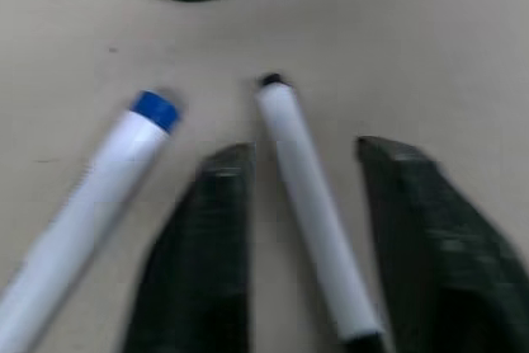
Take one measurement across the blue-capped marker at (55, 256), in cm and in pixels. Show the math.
Actual size ≈ 1.5 cm
Edges: (34, 242), (81, 273)
Size in pixels = √((81 − 34)² + (273 − 242)²) = 56 px
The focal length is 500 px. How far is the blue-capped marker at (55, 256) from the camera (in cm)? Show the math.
Distance = focal length × actual size ÷ size in pixels = 500 × 1.5 ÷ 56 = 13.4 cm
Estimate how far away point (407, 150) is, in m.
0.09
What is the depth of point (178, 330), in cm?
6.1
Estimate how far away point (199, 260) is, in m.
0.07
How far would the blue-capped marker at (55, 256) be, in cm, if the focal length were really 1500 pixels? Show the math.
Distance = focal length × actual size ÷ size in pixels = 1500 × 1.5 ÷ 56 = 40.2 cm
